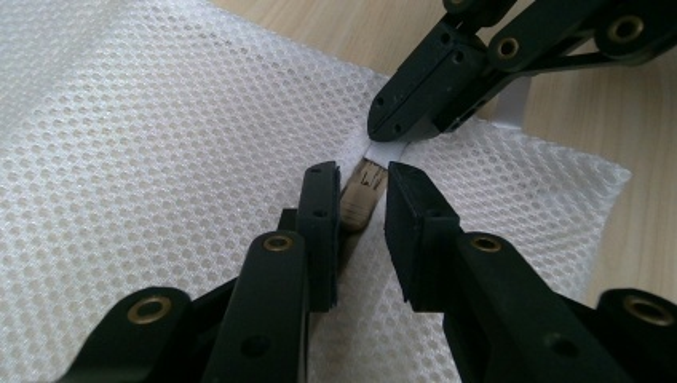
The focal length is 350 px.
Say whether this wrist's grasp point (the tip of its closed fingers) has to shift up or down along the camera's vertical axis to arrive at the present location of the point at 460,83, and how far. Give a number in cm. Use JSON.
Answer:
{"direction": "up", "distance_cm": 3.2}

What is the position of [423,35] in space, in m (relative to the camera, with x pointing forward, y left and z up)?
(0.152, -0.038, 0.069)

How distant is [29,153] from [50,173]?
0.01 meters

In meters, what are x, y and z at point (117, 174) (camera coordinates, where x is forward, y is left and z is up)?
(0.114, 0.073, 0.006)

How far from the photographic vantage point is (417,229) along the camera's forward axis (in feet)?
0.22

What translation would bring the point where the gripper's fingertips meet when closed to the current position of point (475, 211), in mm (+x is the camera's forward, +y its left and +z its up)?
(3, -35, -5)

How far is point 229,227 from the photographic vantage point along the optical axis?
0.11 meters

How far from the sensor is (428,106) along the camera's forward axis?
0.330 feet

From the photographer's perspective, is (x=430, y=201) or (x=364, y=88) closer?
(x=430, y=201)

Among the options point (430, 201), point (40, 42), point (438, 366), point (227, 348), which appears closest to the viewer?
point (227, 348)

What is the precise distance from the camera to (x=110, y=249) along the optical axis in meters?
0.11

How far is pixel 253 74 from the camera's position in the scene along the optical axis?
134 mm

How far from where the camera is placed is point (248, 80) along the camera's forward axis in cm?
13.4

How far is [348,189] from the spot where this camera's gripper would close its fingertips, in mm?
7

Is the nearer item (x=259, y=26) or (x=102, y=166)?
(x=102, y=166)

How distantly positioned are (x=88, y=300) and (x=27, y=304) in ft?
0.05

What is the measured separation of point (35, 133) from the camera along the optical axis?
0.376 ft

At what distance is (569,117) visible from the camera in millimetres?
148

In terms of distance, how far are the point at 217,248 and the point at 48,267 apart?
0.05m

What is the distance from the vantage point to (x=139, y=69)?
0.418 ft

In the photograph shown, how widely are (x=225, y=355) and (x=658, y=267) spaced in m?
0.16

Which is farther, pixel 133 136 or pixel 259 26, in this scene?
pixel 259 26

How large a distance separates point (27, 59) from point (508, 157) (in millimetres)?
178

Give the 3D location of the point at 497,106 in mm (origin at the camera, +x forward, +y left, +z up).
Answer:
(144, -66, 36)

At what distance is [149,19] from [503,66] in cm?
13.1

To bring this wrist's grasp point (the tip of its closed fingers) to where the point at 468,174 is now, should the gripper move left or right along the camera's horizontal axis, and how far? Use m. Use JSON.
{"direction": "right", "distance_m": 0.038}

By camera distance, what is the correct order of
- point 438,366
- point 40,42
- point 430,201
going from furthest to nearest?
point 40,42, point 438,366, point 430,201
